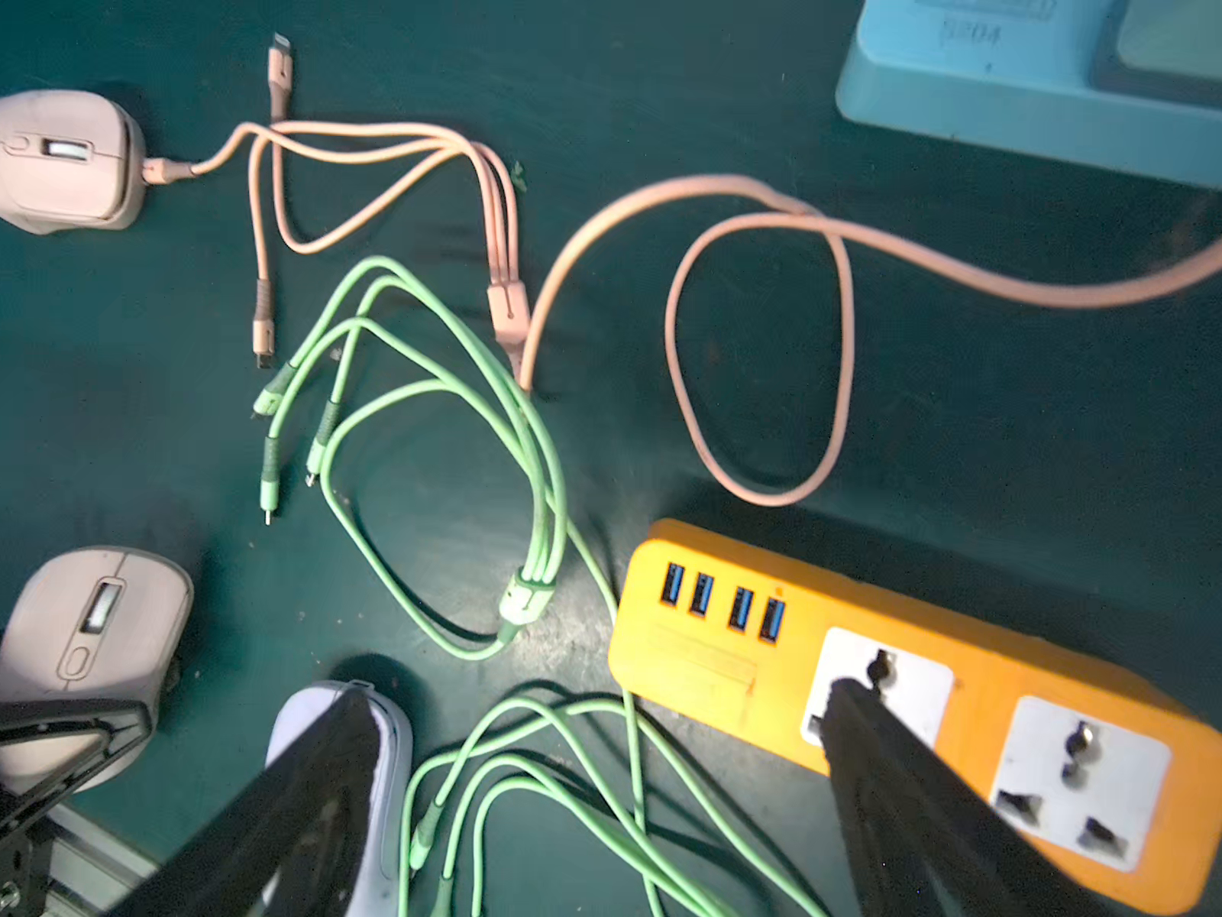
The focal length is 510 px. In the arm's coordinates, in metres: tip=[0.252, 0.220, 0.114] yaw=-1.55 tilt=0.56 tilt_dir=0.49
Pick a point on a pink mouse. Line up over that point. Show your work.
Pink mouse: pixel (91, 626)
Going straight down, the gripper lands at: (653, 602)
Error right in the image ≈ -0.234 m
Error up in the image ≈ -0.024 m
Image right, in the arm's axes = (cos(yaw), sin(yaw)) = (cos(-1.55), sin(-1.55)) = (0.021, -1.000)
Image up, in the arm's axes = (-sin(yaw), cos(yaw)) = (1.000, 0.021)
Move = error right × image right + error up × image up = -0.234 × (0.021, -1.000) + (-0.024) × (1.000, 0.021) = (-0.029, 0.233) m
Goal = tip + move = (0.252, 0.220) + (-0.029, 0.233) = (0.223, 0.453) m
Distance to move = √((-0.029)² + 0.233²) = 0.235 m
Lined up to begin with (within 0.02 m)? 0.235 ≥ 0.02, so no
